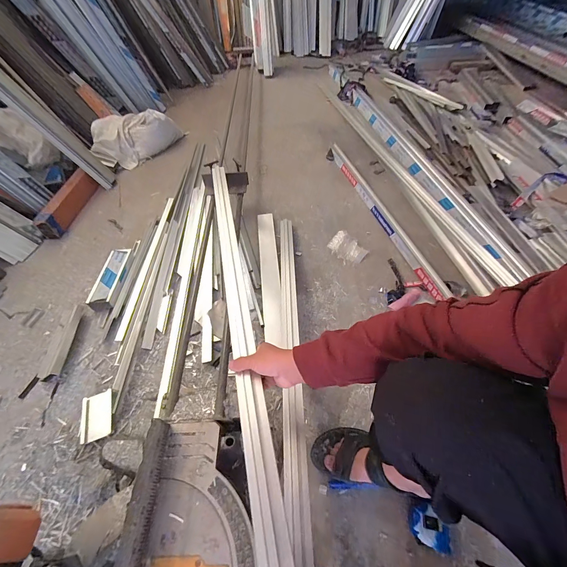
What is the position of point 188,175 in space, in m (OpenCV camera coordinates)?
(-0.472, -0.534, 1.408)

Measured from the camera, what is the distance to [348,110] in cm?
179.8

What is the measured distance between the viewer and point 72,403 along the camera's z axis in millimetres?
749

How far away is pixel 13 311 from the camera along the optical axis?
0.945 m

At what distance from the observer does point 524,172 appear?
49.53 inches

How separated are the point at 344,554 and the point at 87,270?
1138 millimetres

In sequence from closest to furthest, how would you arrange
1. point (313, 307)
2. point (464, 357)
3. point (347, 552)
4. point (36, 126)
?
point (464, 357) < point (347, 552) < point (313, 307) < point (36, 126)

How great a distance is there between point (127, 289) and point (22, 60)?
124.7 cm

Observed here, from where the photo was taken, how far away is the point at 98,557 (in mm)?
461

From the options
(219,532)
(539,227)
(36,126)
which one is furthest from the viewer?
(36,126)

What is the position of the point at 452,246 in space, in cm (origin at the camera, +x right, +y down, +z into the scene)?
(58.4, -12.7, 98.5)

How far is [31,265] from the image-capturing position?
106.4cm

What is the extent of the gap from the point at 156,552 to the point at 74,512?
0.899ft

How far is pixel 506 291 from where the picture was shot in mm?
284

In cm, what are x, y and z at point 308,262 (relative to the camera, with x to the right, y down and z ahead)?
(9.0, -7.3, 101.1)

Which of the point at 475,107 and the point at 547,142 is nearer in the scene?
the point at 547,142

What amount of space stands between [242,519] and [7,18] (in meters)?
2.244

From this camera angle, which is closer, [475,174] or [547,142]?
[475,174]

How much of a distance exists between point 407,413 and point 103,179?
5.095 ft

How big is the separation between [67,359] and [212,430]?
21.86 inches

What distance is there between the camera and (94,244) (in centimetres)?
114.3

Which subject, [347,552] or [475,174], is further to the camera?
[475,174]

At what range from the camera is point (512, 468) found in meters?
0.261
